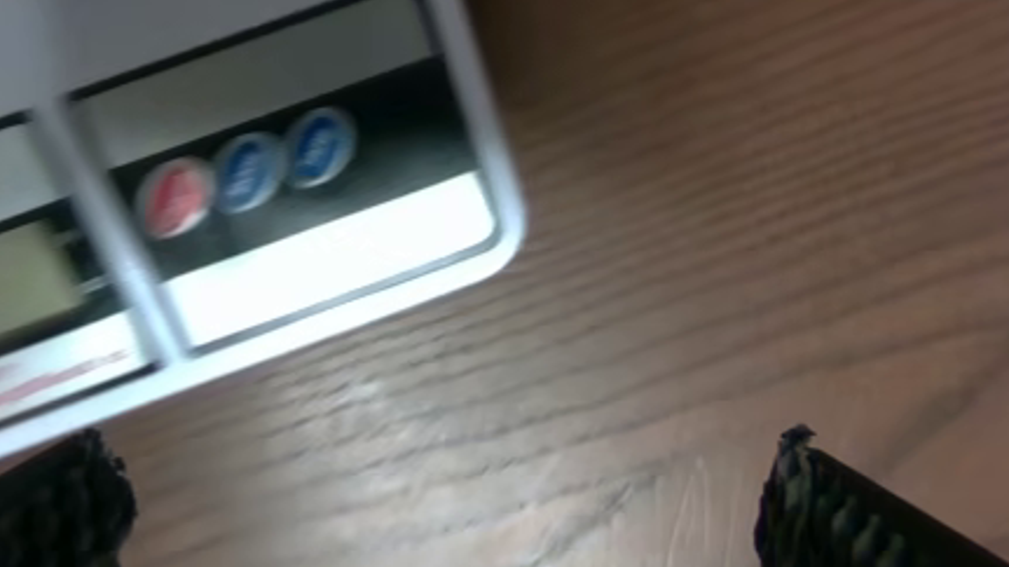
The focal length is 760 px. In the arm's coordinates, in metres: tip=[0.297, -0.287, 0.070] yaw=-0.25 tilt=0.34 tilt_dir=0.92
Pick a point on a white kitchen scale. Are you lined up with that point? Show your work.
White kitchen scale: at (104, 153)
Going straight down, the gripper lands at: (398, 324)
Offset right in the image ≈ -0.055 m
Offset up in the image ≈ 0.039 m
Image right, in the arm's axes = (cos(yaw), sin(yaw)) = (cos(-0.25), sin(-0.25)) = (0.969, -0.247)
Image up, in the arm's axes = (-sin(yaw), cos(yaw)) = (0.247, 0.969)
Move = offset right × image right + offset up × image up = -0.055 × (0.969, -0.247) + 0.039 × (0.247, 0.969) = (-0.044, 0.051) m
Target = tip + move = (0.297, -0.287) + (-0.044, 0.051) = (0.253, -0.236) m
Length of the move = √((-0.044)² + 0.051²) = 0.067 m
Lined up (within 0.02 m)? 0.067 ≥ 0.02, so no
